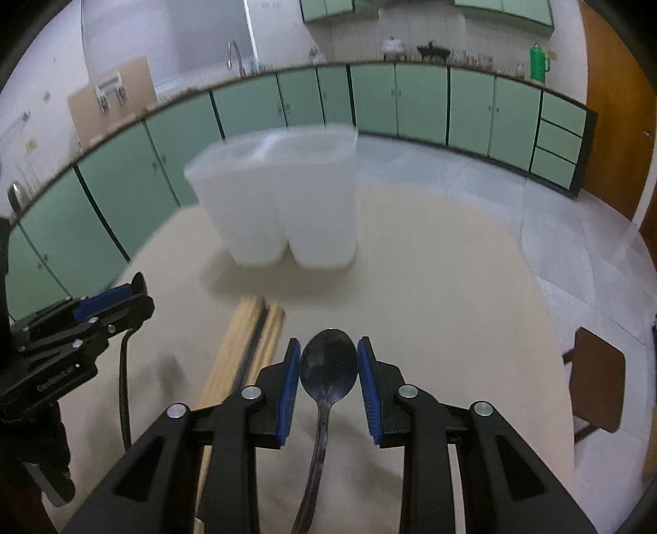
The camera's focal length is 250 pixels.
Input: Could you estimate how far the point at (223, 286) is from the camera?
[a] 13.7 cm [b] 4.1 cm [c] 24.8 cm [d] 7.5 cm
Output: [c] 24.8 cm
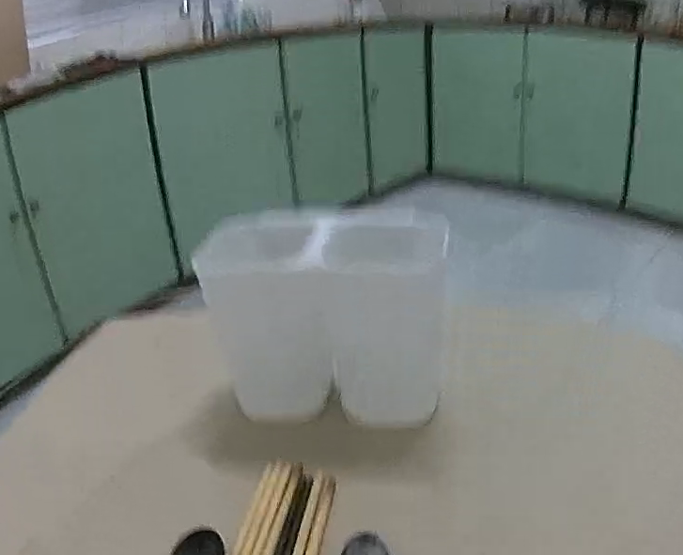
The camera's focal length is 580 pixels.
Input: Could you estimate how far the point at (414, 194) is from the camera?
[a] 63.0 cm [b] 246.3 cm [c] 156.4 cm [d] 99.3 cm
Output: [b] 246.3 cm
